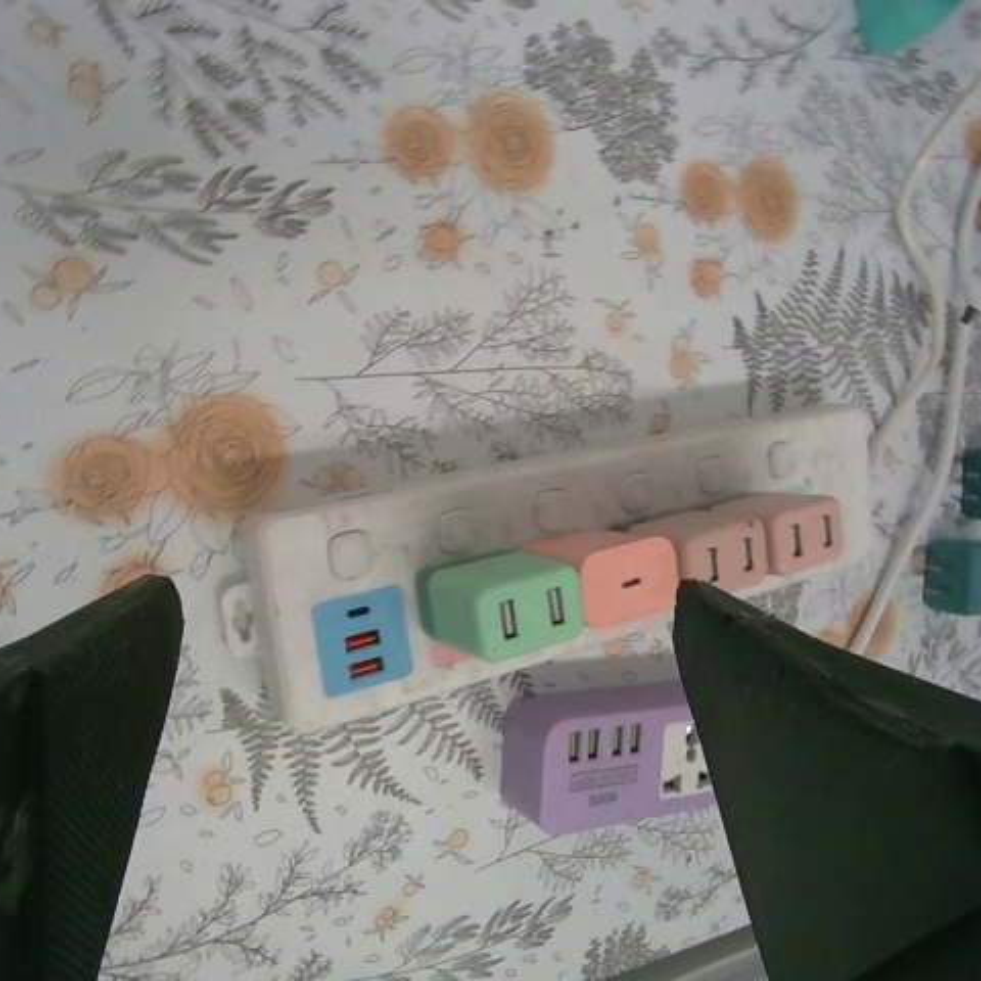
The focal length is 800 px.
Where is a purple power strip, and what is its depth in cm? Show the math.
Pixel: (581, 751)
Edge pixels: (588, 692), (612, 823)
Size in pixels = sqrt((612 - 588)^2 + (823 - 692)^2) = 133 px
Physical size: about 5.4 cm
Depth = focal length * physical size / size in pixels = 800 * 5.4 / 133 = 32.5 cm
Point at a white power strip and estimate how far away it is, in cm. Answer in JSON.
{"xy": [346, 546], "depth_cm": 27.7}
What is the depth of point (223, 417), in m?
0.286
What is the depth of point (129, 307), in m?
0.271
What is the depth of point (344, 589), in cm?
27.7
